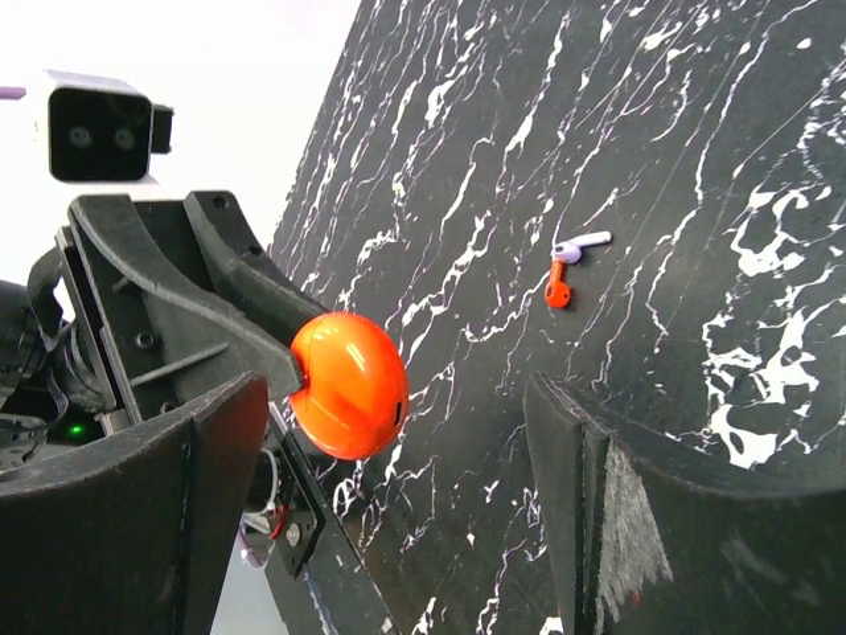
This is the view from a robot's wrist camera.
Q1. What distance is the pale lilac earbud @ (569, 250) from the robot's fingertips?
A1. approximately 18.6 centimetres

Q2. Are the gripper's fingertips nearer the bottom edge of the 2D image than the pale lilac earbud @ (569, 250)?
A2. yep

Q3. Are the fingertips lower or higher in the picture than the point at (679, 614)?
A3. higher

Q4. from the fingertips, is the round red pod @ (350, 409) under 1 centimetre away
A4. nope

